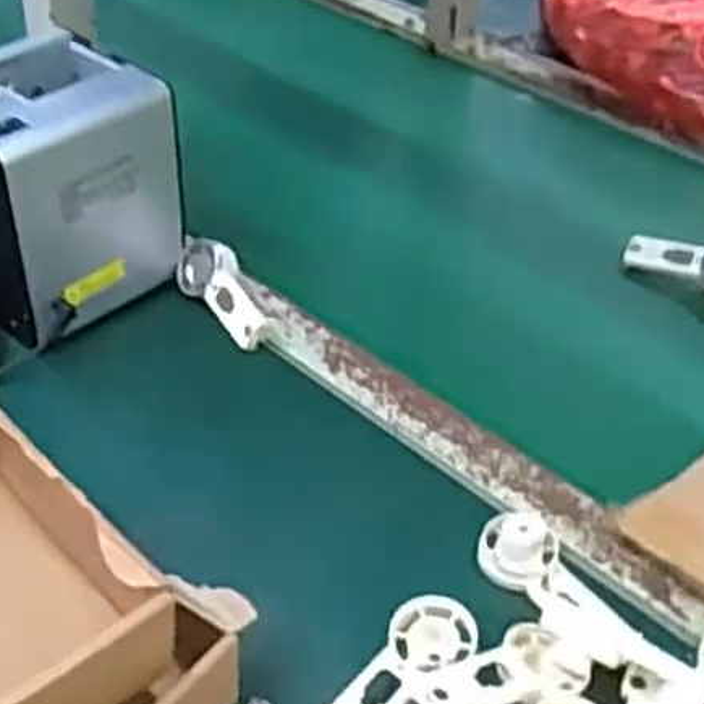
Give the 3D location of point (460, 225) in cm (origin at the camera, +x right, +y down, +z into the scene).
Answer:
(9.7, -11.3, 98.6)

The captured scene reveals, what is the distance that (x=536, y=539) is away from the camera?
554 millimetres

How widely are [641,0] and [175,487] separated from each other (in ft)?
2.104

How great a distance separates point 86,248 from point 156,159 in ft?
0.231

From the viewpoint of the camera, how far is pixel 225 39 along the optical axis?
1.238 metres

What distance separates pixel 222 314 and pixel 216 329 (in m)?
0.011

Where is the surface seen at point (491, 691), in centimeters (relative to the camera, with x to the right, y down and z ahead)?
(6.0, 14.7, 47.5)

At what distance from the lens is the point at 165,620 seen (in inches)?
17.08

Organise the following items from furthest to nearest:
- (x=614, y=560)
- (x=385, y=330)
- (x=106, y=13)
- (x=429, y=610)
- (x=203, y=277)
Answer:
(x=106, y=13)
(x=385, y=330)
(x=203, y=277)
(x=614, y=560)
(x=429, y=610)

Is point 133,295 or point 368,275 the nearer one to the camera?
point 133,295

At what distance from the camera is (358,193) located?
1.091 metres

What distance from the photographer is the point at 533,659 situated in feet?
1.675

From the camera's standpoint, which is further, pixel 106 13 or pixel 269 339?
pixel 106 13

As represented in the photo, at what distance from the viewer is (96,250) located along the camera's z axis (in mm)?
677

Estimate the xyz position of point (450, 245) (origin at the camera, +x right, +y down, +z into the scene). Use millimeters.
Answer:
(88, -96, 984)

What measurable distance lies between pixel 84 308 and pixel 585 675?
1.223 feet

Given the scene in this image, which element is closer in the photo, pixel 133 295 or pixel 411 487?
pixel 411 487

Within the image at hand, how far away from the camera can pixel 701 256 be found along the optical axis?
0.779 metres

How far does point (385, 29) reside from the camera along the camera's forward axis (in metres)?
1.160

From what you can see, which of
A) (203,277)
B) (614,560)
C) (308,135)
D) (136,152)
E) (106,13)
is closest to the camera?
(614,560)

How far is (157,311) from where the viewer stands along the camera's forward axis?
0.725 meters

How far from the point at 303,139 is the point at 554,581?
0.718 meters

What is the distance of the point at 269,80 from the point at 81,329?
60.2 cm
